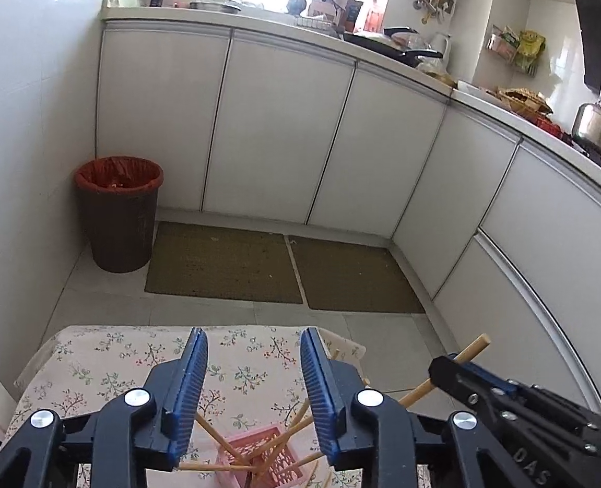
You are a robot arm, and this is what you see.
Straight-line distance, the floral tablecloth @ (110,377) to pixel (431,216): 113.6 cm.
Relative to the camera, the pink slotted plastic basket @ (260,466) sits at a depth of 28.8 cm.
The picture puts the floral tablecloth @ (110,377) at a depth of 37.9 cm.
